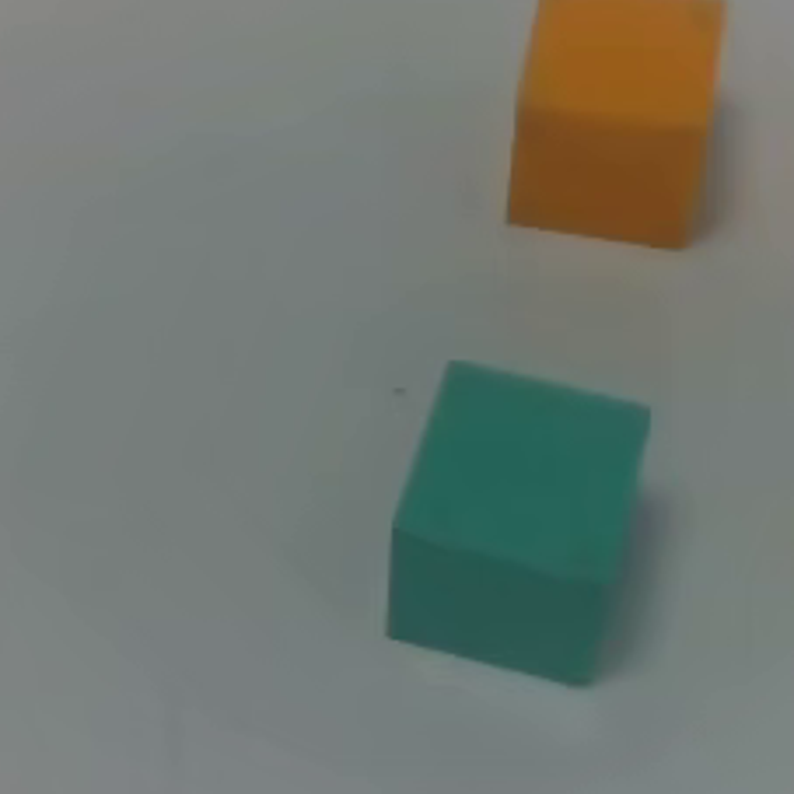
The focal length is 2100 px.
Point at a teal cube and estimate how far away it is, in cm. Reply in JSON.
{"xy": [508, 536], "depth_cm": 37.8}
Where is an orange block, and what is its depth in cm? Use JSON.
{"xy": [627, 57], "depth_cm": 45.0}
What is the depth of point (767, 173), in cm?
48.3
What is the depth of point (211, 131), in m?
0.492
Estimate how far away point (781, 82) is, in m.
0.502
